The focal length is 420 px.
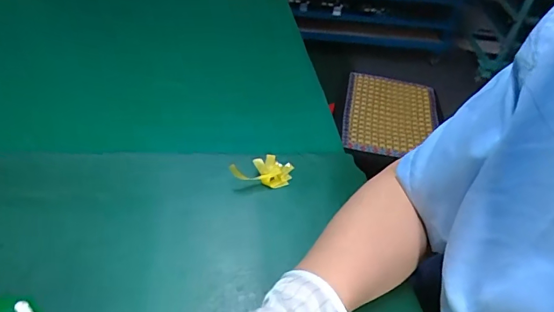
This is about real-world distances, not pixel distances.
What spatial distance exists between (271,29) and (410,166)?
46.4 centimetres

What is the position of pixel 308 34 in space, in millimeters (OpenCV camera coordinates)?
(149, -586, 2067)

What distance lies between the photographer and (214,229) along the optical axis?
41.6cm

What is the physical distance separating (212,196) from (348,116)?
60.1cm

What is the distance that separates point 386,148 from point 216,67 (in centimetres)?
40.9

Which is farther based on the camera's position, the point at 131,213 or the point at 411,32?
the point at 411,32

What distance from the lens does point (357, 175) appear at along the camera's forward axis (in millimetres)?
508

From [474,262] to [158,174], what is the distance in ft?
1.040

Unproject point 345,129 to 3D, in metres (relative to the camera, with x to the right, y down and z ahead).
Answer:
(0.151, -0.058, 0.941)

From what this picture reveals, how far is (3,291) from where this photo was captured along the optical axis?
0.355 meters

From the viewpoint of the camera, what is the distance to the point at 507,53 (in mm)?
2040

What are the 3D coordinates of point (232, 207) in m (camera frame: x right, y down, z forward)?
(-0.047, 0.054, 0.441)

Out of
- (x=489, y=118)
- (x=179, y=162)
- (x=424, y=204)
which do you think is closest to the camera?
(x=489, y=118)

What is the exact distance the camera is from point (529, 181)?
0.275 m

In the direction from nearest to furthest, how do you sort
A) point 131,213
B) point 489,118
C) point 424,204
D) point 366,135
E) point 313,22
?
1. point 489,118
2. point 424,204
3. point 131,213
4. point 366,135
5. point 313,22

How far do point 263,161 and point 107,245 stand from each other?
0.617 ft

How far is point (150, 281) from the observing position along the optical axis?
375 mm

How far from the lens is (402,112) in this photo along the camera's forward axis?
1030 mm

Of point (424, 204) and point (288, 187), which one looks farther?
point (288, 187)

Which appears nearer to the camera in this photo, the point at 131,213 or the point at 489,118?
the point at 489,118

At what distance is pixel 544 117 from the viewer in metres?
0.263

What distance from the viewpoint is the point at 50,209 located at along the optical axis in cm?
41.3

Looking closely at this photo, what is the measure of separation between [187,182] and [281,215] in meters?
0.108
